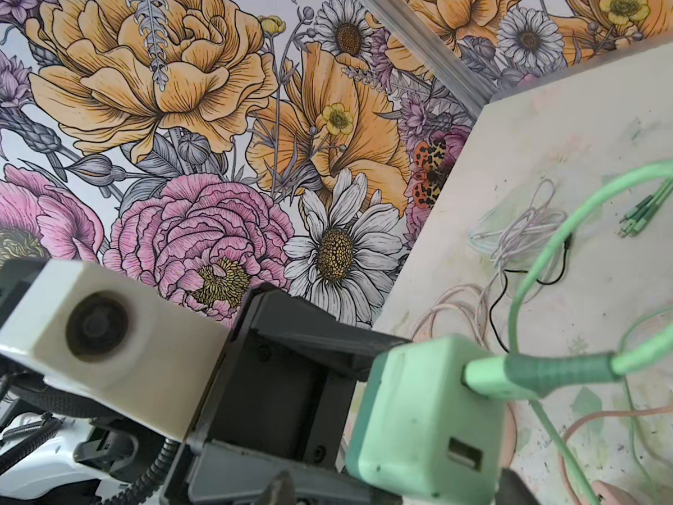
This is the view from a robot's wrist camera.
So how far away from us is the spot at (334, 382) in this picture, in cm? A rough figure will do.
about 19 cm
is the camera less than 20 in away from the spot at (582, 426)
yes
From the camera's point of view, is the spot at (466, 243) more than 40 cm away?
yes
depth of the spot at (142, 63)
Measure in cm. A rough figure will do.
about 69 cm
